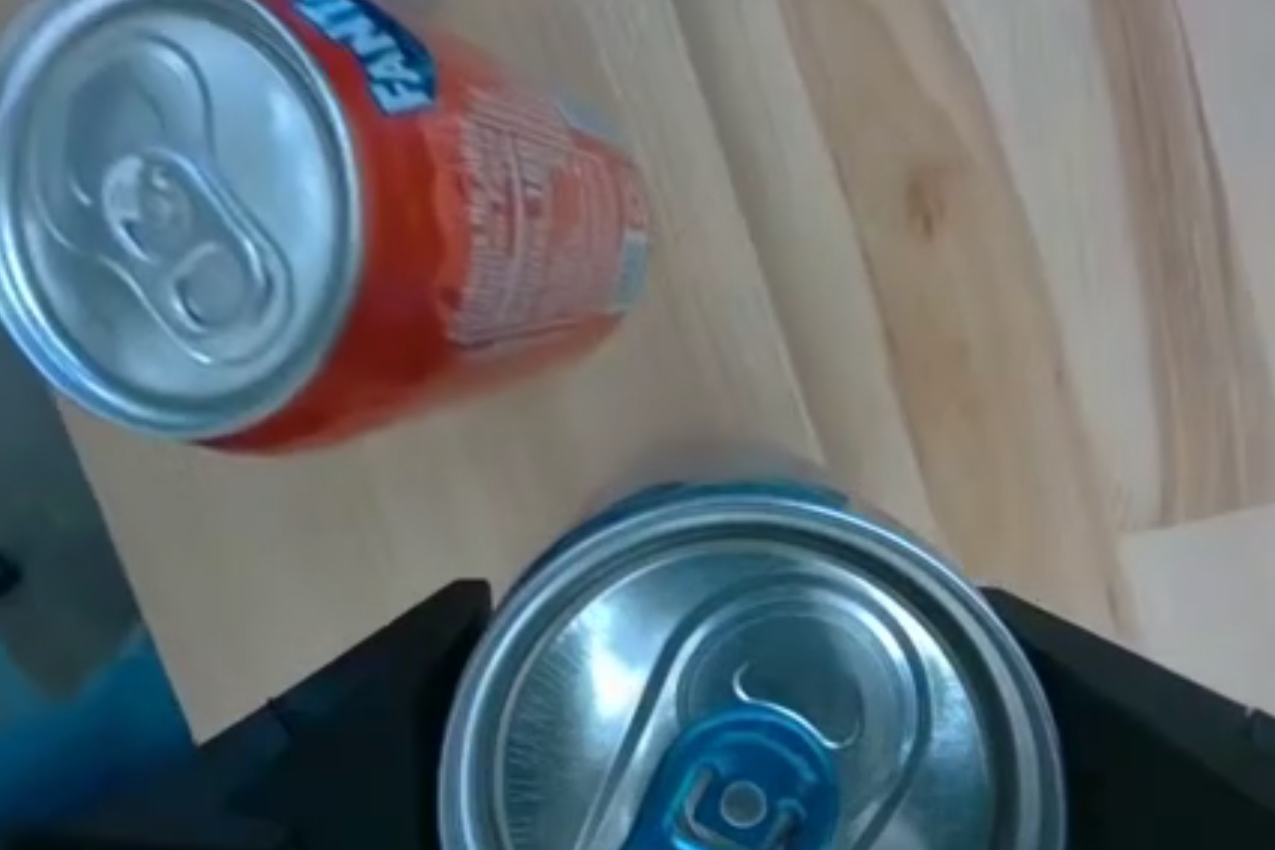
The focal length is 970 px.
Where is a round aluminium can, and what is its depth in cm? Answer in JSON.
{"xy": [758, 806], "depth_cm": 8.0}
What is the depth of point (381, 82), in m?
0.111
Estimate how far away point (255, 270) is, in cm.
11.1
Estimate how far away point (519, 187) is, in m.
0.137
